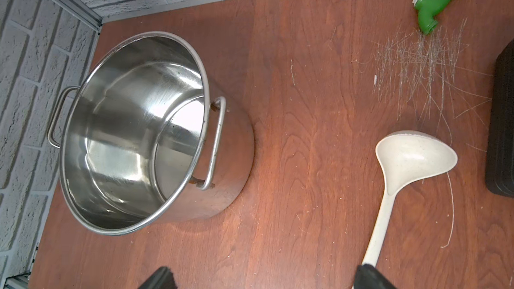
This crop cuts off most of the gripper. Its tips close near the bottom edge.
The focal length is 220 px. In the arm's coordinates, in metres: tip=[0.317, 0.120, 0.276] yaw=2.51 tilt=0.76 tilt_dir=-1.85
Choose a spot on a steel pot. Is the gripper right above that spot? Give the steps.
Steel pot: pixel (141, 167)
Where the gripper would land: (321, 231)
Error right in the picture ~ -0.357 m
Error up in the picture ~ 0.108 m
Picture right, in the arm's axes = (cos(yaw), sin(yaw)) = (cos(2.51), sin(2.51)) = (-0.807, 0.590)
Picture up, in the arm's axes = (-sin(yaw), cos(yaw)) = (-0.590, -0.807)
Move = error right * picture right + error up * picture up = -0.357 * (-0.807, 0.590) + 0.108 * (-0.590, -0.807) = (0.224, -0.298) m
New position = tip + move = (0.317, 0.120) + (0.224, -0.298) = (0.541, -0.178) m
Length of the move = sqrt(0.224**2 + (-0.298)**2) = 0.373 m
Lined up (within 0.02 m)? 0.373 >= 0.02, so no
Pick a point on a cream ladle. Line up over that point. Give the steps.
Cream ladle: pixel (414, 157)
Where the gripper would land: (321, 231)
Error right in the picture ~ 0.128 m
Error up in the picture ~ 0.093 m
Picture right, in the arm's axes = (cos(yaw), sin(yaw)) = (cos(2.51), sin(2.51)) = (-0.807, 0.590)
Picture up, in the arm's axes = (-sin(yaw), cos(yaw)) = (-0.590, -0.807)
Move = error right * picture right + error up * picture up = 0.128 * (-0.807, 0.590) + 0.093 * (-0.590, -0.807) = (-0.158, 0.000) m
New position = tip + move = (0.317, 0.120) + (-0.158, 0.000) = (0.159, 0.120) m
Length of the move = sqrt((-0.158)**2 + 0.000**2) = 0.158 m
Lined up to begin with (within 0.02 m)? 0.158 >= 0.02, so no
